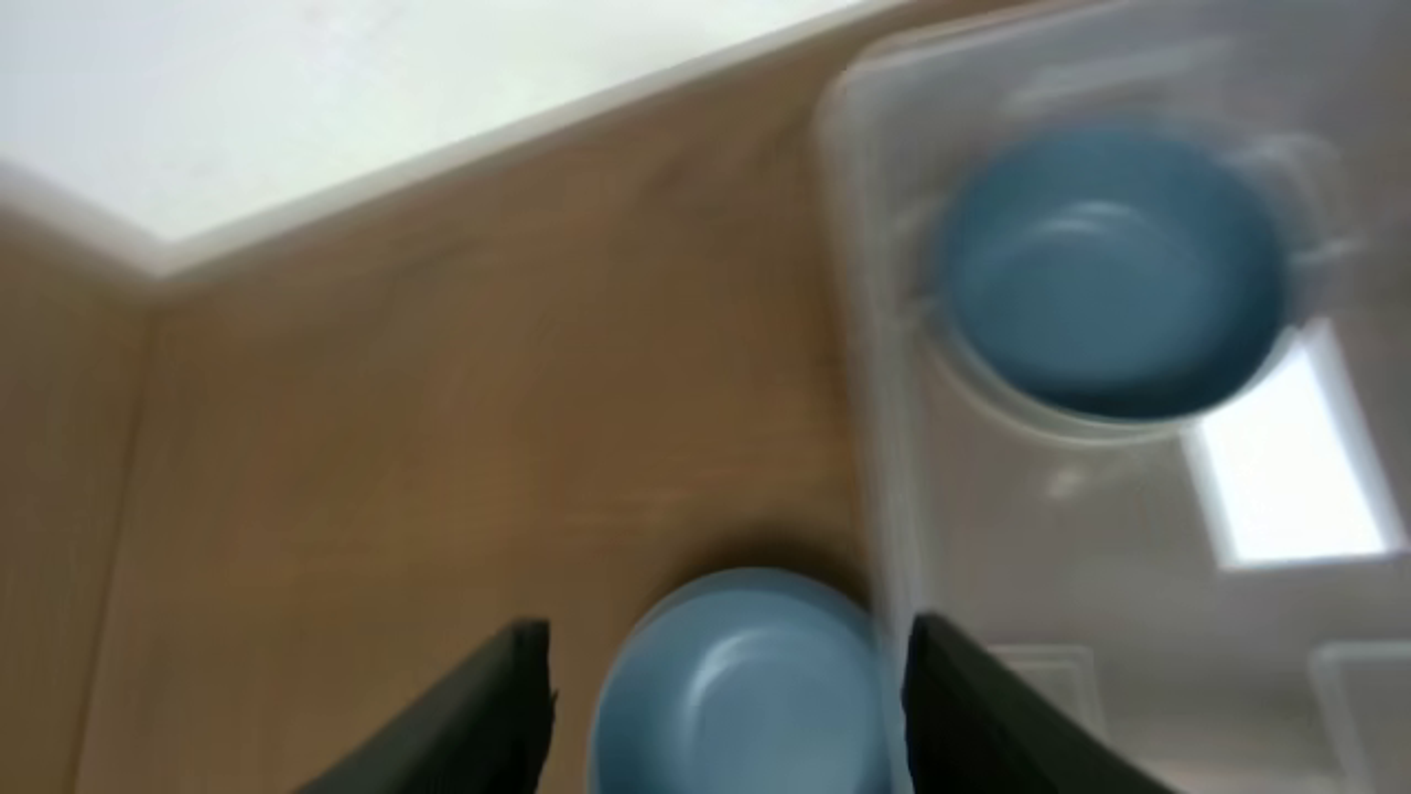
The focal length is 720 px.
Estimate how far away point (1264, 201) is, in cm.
31.7
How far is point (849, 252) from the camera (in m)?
0.482
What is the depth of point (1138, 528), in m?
0.375
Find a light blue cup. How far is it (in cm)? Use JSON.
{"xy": [1110, 276], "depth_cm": 38.1}
